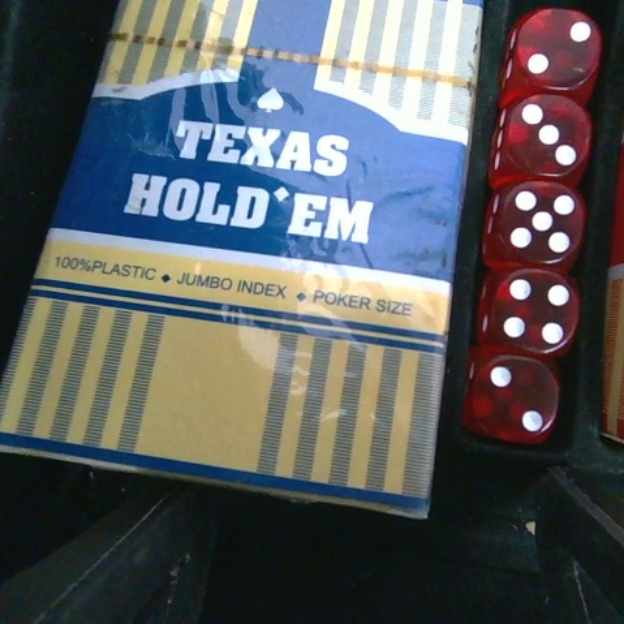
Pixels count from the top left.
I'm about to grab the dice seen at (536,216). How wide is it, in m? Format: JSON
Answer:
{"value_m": 0.017}
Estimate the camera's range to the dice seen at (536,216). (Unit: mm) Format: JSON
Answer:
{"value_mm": 92}
